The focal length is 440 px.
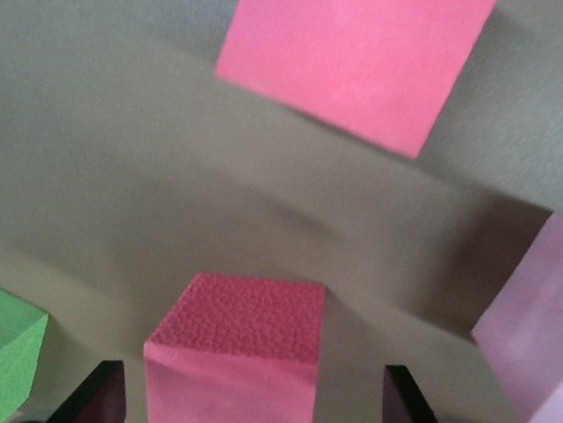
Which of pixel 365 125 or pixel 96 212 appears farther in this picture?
pixel 96 212

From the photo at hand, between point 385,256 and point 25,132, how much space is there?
0.554 feet

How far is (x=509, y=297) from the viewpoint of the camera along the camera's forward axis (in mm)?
181

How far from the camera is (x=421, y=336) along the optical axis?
0.655 feet

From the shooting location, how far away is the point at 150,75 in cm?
18.1

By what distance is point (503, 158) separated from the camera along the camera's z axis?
17.3 cm

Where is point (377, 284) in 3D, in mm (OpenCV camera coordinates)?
(43, 32, 195)

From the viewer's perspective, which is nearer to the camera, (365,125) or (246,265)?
(365,125)

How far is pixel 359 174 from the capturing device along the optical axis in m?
0.18

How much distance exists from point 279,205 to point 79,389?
0.10 m

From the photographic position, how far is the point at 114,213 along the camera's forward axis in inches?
7.93

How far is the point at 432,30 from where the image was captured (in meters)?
0.11

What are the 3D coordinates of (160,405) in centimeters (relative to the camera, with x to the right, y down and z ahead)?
(-4.3, 6.8, 15.3)

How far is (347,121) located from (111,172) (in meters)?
0.12

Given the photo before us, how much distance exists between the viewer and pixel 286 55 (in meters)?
0.12

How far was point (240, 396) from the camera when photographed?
148 mm

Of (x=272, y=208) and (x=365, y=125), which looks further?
(x=272, y=208)

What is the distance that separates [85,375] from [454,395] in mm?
189

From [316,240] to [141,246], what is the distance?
0.08 m

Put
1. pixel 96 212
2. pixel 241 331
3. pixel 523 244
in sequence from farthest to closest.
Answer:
pixel 96 212
pixel 523 244
pixel 241 331

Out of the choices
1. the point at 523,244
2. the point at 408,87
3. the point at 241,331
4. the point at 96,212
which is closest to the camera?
the point at 408,87

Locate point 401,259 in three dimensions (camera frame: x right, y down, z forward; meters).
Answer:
(0.052, 0.021, 0.190)

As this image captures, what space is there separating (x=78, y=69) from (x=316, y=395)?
18.5cm
